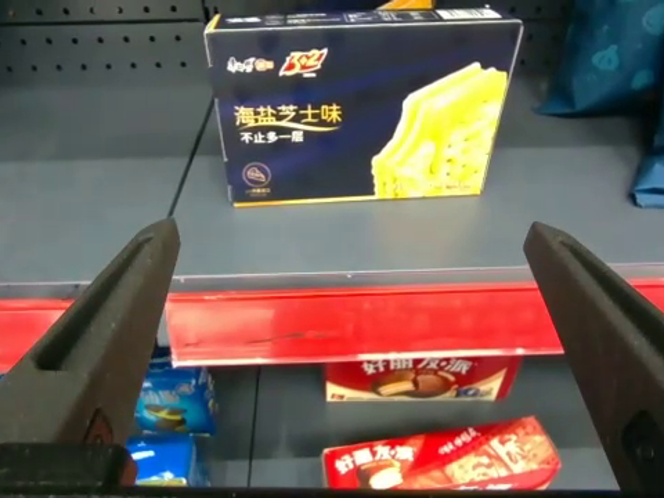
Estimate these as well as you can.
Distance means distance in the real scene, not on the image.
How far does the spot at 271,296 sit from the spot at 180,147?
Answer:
Around 18.0 centimeters
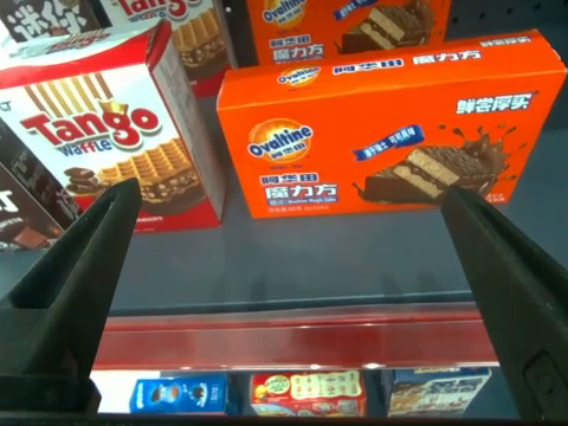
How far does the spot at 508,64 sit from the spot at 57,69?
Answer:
Around 22.3 centimeters
